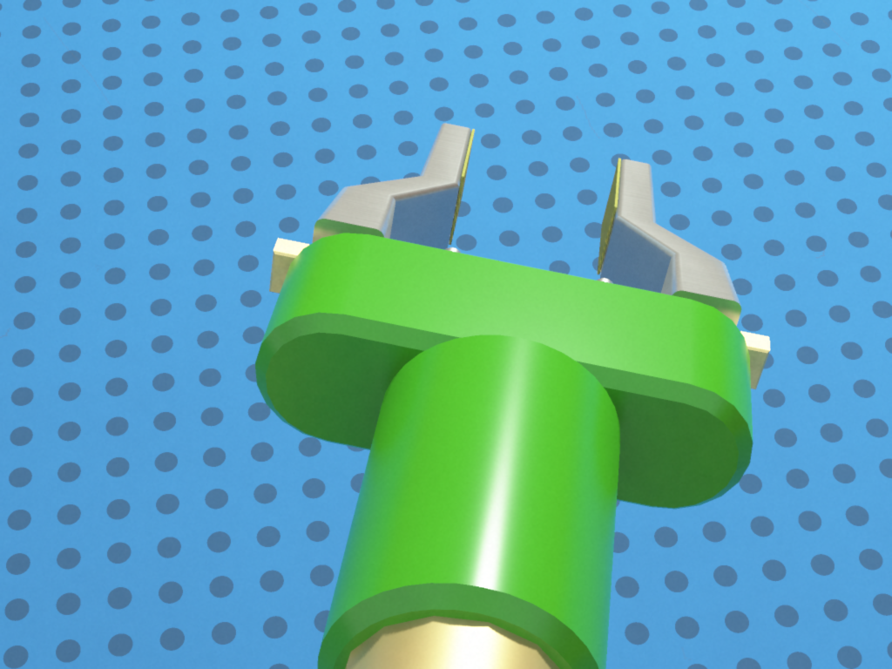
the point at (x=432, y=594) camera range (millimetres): 260
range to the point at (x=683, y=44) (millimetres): 838
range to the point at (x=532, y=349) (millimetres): 311
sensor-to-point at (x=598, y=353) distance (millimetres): 326
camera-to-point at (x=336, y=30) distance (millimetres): 842
